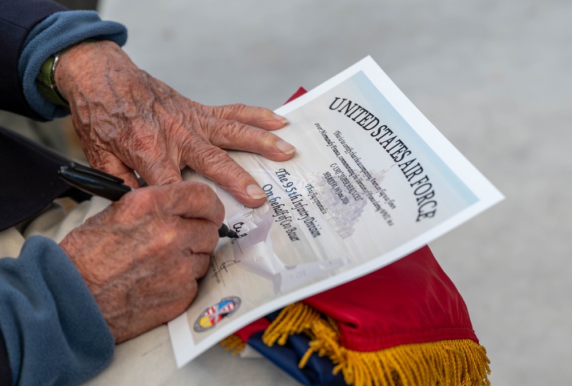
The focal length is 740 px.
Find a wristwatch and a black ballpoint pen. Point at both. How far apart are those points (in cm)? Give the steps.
Wristwatch: pixel (50, 80), depth ≈ 67.3 cm
Black ballpoint pen: pixel (107, 186), depth ≈ 51.4 cm
Difference in the image plane ≈ 13.4 cm
Depth difference = 67.3 - 51.4 = 15.9 cm
Straight-line distance = √(difference in the image plane² + depth difference²) = √(13.4² + 15.9²) = 20.8 cm
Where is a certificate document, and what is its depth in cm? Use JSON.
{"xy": [331, 203], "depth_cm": 55.6}
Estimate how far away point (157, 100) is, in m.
0.646
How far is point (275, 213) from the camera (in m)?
0.566
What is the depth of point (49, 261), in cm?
49.5
